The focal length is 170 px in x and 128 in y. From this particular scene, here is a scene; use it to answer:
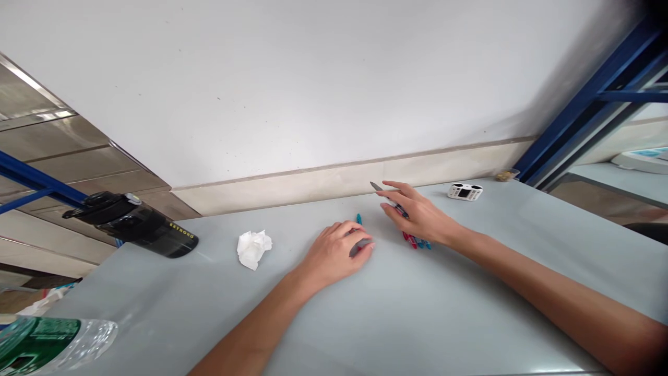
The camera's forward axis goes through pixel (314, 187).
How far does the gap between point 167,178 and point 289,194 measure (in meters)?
0.34

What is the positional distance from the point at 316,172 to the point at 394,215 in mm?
229

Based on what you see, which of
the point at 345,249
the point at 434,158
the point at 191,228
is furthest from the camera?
the point at 191,228

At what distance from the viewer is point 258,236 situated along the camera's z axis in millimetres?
384

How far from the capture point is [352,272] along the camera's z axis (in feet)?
0.90

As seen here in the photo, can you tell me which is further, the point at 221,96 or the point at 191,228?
the point at 191,228

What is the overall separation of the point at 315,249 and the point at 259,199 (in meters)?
0.29

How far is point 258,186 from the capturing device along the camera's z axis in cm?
46.7

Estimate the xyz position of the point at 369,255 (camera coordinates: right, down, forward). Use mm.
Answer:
(103, 168, 309)

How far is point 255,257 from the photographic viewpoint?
1.104 feet

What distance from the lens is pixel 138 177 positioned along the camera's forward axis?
2.107 feet

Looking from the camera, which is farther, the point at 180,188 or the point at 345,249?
the point at 180,188

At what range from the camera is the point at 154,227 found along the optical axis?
1.142 feet

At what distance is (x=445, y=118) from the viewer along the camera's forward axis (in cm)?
36.3

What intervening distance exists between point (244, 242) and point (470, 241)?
0.41m

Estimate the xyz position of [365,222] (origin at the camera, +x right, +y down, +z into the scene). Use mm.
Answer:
(121, 112, 397)

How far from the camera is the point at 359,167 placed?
0.44 meters

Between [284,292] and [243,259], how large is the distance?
0.463 feet

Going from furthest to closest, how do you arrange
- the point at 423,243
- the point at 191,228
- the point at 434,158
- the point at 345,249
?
the point at 191,228 → the point at 434,158 → the point at 423,243 → the point at 345,249

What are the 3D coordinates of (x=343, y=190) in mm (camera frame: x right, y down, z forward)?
(81, 12, 469)

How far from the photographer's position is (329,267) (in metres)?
0.26

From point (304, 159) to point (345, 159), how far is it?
10.3cm
